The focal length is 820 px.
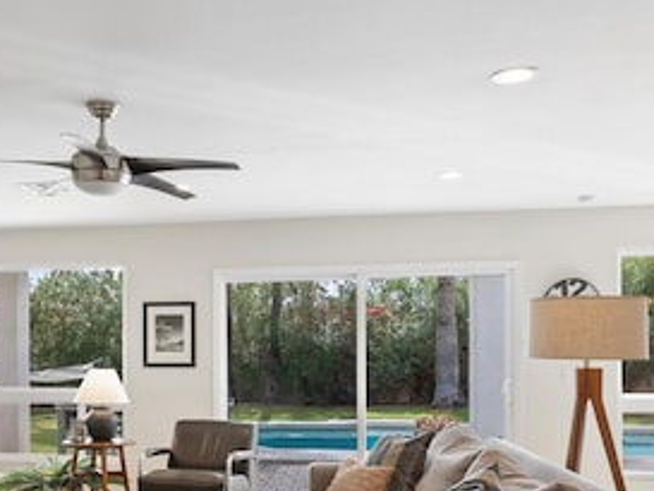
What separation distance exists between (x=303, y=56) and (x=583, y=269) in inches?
178

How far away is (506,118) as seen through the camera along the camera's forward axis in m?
4.38

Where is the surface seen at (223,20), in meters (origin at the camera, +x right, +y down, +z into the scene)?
(-0.36, -0.77, 2.91)

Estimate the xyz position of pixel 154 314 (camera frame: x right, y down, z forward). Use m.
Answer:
(-1.54, 0.62, 7.21)

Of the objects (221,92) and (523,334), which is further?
(523,334)

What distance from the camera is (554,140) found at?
16.0 feet

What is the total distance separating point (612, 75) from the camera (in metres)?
3.78

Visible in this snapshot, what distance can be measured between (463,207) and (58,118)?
3.89 metres

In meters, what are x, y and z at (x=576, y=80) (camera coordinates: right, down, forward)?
(1.00, -0.67, 3.82)

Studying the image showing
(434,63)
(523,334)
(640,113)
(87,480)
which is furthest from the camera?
(523,334)

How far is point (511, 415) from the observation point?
7148 millimetres

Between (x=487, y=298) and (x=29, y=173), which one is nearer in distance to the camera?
(x=29, y=173)

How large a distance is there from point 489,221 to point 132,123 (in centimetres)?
395

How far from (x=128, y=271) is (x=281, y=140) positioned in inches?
127

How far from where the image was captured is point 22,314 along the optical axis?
7413 millimetres

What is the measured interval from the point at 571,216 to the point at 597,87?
11.2ft

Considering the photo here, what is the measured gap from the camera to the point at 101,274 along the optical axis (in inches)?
292

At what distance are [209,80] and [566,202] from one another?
4.13m

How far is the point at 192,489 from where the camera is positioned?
5.39m

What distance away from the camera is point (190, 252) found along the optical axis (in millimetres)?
7263

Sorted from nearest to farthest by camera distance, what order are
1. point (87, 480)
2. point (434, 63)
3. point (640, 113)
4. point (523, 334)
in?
point (434, 63)
point (640, 113)
point (87, 480)
point (523, 334)

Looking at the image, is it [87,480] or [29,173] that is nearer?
[29,173]

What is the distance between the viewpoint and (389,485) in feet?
14.8
